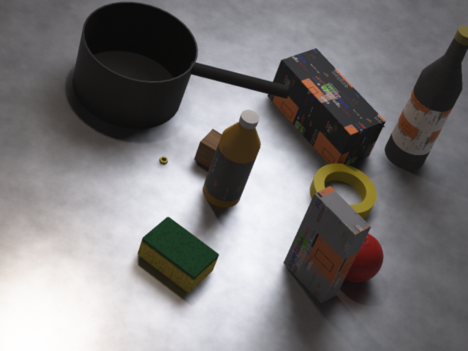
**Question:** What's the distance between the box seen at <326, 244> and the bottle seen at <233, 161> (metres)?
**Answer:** 0.21 m

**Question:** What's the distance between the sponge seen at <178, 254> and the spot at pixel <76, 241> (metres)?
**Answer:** 0.16 m

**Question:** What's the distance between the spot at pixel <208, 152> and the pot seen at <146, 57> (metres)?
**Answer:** 0.27 m

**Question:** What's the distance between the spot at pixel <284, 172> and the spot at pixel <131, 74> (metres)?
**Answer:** 0.32 m

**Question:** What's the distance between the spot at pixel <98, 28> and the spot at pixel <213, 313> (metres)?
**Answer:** 0.58 m

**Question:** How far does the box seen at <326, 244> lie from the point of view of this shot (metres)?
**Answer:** 2.13 m

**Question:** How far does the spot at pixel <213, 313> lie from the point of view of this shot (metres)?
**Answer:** 2.12 m

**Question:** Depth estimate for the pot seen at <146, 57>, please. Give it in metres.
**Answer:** 2.48 m

